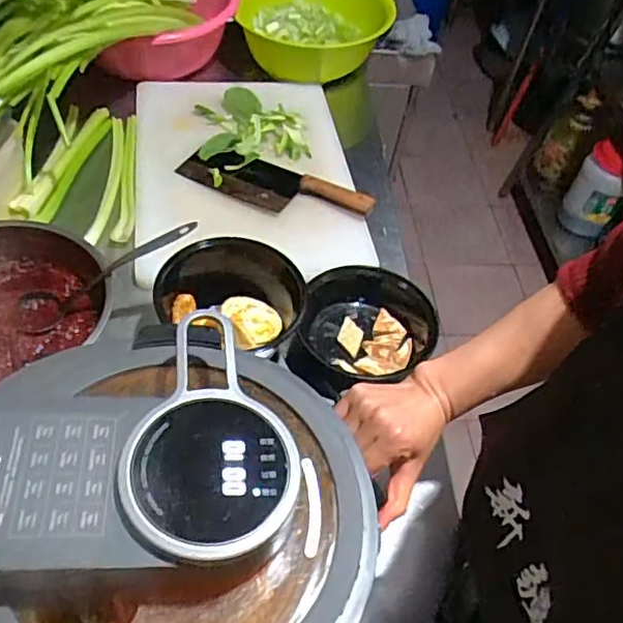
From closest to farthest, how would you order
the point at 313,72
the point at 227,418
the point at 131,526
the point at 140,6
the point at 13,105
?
the point at 131,526 → the point at 227,418 → the point at 13,105 → the point at 140,6 → the point at 313,72

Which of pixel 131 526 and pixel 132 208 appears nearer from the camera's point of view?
pixel 131 526

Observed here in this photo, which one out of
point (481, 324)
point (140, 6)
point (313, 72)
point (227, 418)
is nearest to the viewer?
point (227, 418)

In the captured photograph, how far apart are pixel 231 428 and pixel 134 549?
0.097m

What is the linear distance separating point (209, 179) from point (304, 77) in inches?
14.23

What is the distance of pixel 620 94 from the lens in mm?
2082

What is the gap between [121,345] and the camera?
515 millimetres

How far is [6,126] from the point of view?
32.81 inches

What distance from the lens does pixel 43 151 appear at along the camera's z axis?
34.23 inches

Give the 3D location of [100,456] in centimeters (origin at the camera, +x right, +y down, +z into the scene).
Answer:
(-14.0, 9.7, 39.0)

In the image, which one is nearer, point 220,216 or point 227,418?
point 227,418

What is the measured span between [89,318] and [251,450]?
0.405 metres

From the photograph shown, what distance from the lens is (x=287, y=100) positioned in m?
1.185

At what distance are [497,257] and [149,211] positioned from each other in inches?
61.06

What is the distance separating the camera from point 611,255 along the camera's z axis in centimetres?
49.3

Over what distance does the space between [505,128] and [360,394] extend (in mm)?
2494

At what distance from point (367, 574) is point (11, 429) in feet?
0.868

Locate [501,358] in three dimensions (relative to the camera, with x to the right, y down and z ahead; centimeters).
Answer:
(16.4, 4.2, 53.4)

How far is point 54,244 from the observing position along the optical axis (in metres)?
0.742

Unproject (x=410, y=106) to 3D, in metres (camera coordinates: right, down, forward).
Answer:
(0.235, -0.493, 1.501)

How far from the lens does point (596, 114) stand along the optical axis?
2117mm

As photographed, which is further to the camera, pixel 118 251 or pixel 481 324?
pixel 481 324

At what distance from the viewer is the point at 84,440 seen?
0.397 metres
